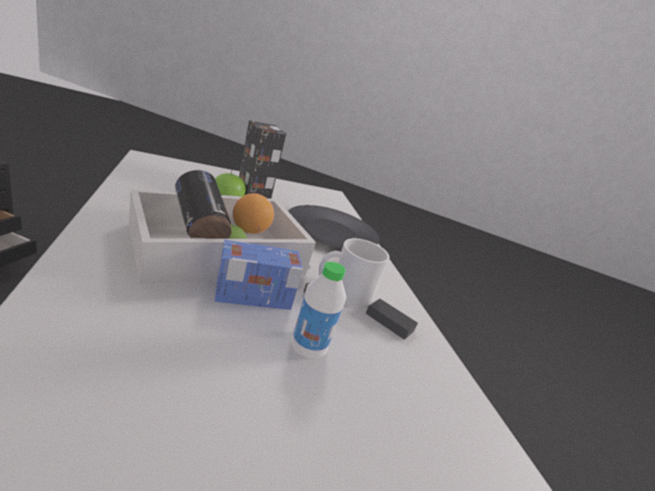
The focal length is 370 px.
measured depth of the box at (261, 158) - 92 cm
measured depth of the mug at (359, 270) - 66 cm
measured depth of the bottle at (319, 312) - 51 cm
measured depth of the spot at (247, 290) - 60 cm
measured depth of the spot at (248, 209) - 70 cm
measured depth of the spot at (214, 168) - 115 cm
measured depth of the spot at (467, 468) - 45 cm
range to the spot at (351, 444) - 44 cm
